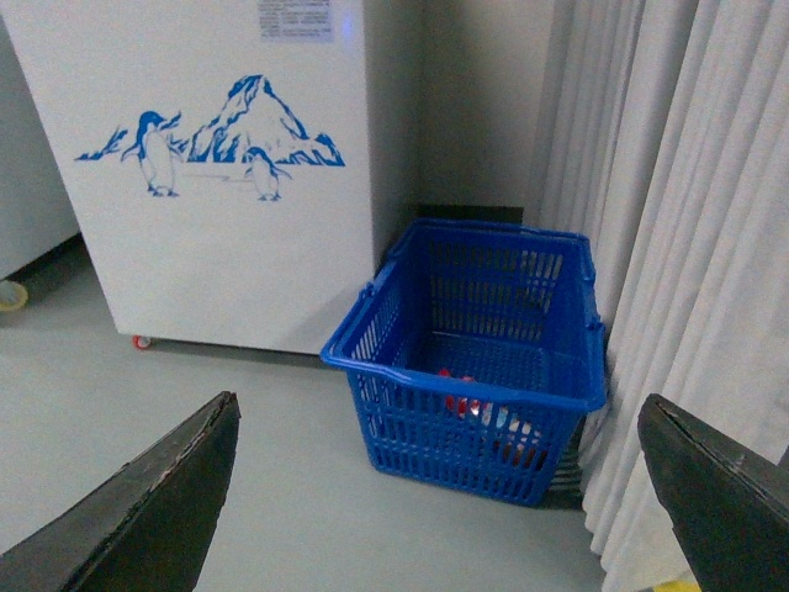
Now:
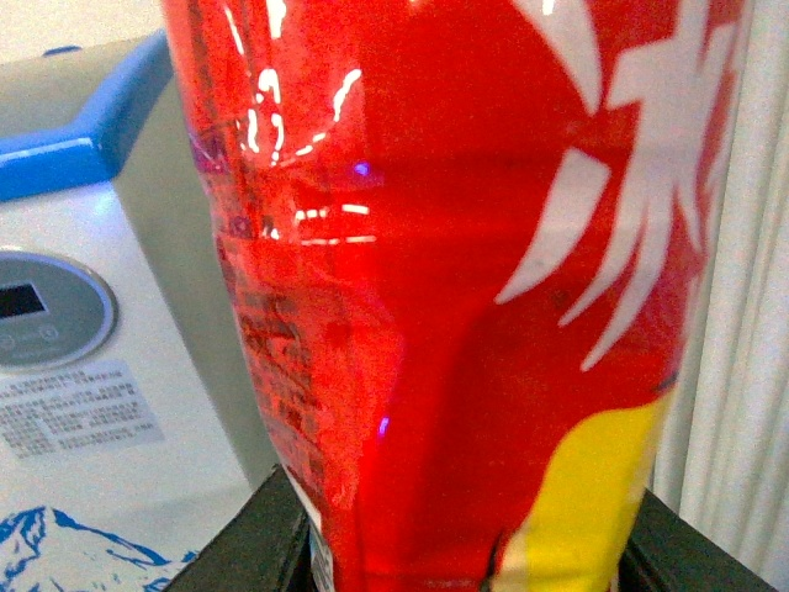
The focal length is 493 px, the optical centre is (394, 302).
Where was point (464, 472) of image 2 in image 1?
out of view
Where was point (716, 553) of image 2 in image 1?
on the gripper
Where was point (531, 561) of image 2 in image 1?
out of view
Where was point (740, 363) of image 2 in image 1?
out of view
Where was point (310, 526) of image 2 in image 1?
moved
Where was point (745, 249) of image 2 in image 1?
out of view
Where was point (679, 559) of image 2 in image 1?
on the gripper
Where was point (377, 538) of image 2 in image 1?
out of view
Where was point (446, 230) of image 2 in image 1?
out of view
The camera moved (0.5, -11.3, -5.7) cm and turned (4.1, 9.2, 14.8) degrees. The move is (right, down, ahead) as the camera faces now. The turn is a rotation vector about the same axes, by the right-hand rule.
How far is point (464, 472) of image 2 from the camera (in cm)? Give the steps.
Match in image 1: out of view, so can't triangulate
Depth ≈ 6.1 cm
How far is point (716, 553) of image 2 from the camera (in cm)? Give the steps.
Match in image 1: it moves with the camera, so can't triangulate
Depth ≈ 6.4 cm
